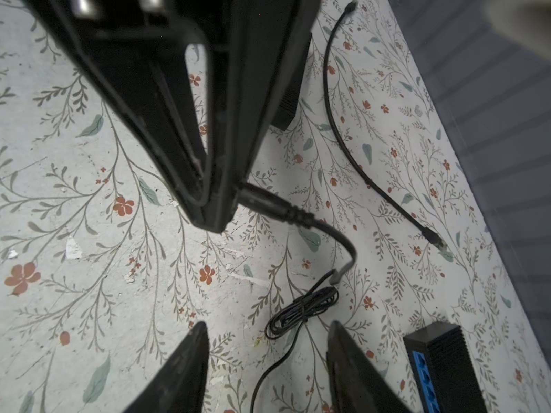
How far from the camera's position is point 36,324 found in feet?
0.50

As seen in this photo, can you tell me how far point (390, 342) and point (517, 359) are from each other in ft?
0.79

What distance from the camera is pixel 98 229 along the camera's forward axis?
18.0 cm

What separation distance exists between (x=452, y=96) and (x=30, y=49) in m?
0.62

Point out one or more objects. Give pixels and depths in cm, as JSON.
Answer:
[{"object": "plug", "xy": [265, 204], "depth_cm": 7.9}]

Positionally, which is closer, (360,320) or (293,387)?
(293,387)

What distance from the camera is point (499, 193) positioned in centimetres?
42.4

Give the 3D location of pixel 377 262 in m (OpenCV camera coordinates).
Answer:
(0.124, 0.064, 0.289)

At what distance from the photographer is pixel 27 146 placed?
0.17 meters

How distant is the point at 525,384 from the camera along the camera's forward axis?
1.119 ft

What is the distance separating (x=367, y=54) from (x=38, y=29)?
438 millimetres

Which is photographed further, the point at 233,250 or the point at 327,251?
the point at 327,251

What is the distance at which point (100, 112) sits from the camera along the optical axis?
0.664 ft

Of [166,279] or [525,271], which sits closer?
[166,279]

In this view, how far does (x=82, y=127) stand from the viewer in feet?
0.63

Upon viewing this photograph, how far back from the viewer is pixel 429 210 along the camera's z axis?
35.9 cm

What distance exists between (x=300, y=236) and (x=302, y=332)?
8.7cm

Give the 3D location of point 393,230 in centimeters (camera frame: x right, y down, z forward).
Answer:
(15.7, 3.0, 31.6)
